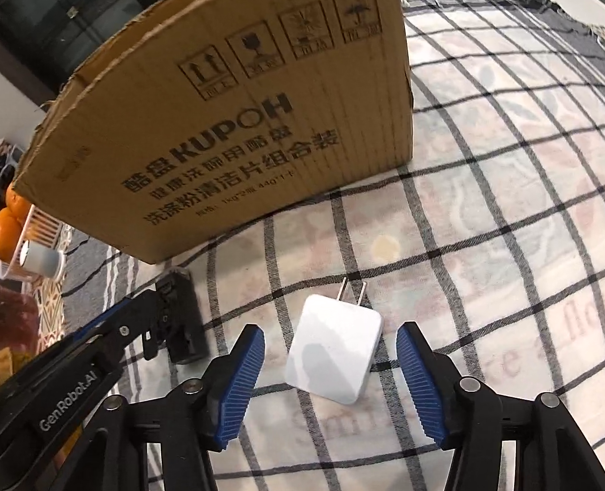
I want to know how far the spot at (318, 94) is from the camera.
around 12 centimetres

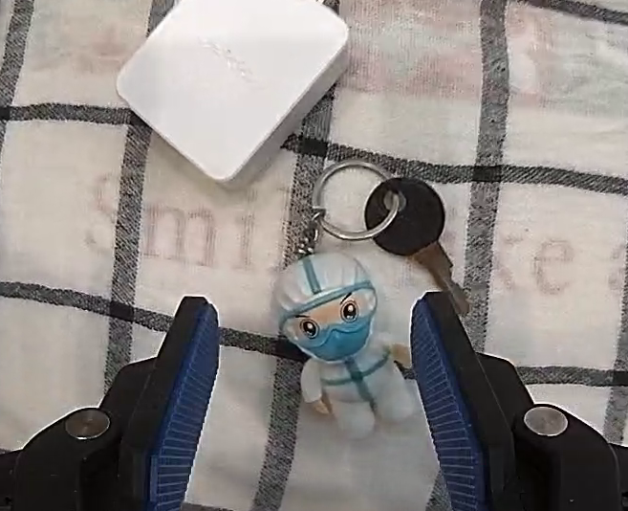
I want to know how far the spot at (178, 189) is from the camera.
around 17 centimetres

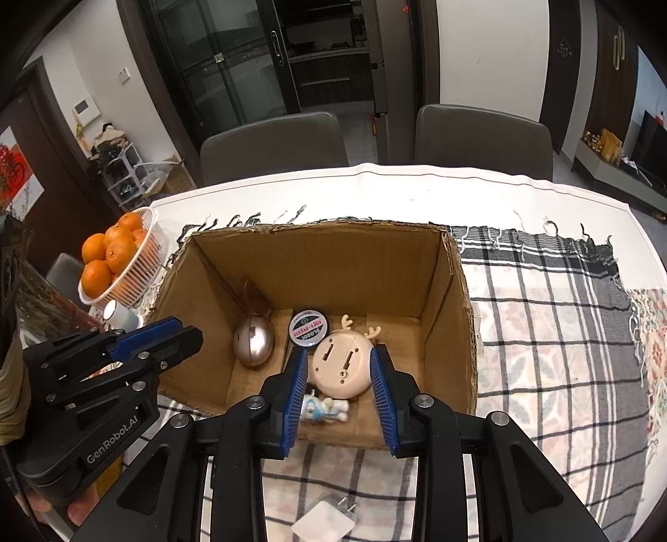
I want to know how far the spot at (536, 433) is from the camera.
around 19 centimetres

